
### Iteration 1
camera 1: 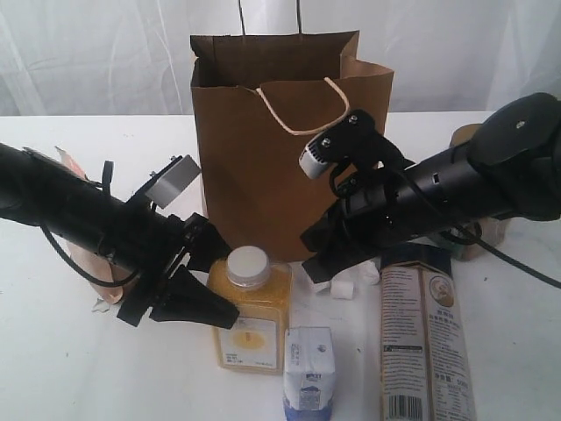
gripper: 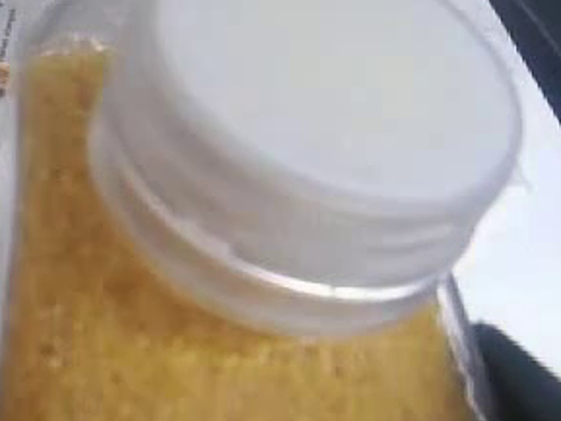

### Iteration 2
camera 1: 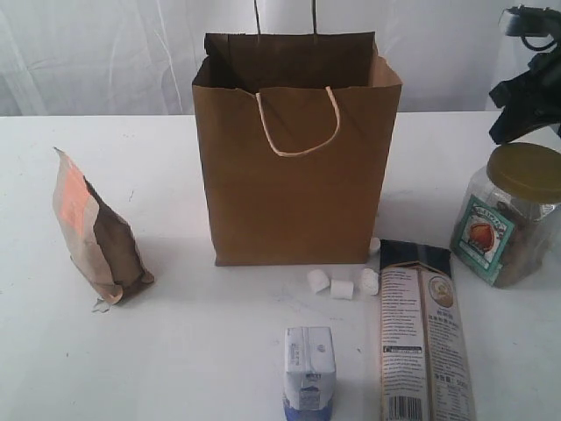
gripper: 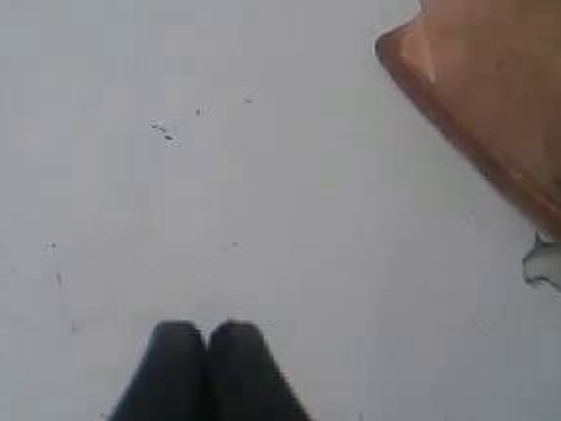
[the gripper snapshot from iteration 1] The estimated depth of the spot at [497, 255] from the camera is 32.1 cm.
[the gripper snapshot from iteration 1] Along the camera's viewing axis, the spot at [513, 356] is 11.0 cm out.
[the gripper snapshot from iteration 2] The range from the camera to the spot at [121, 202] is 31.8 cm.
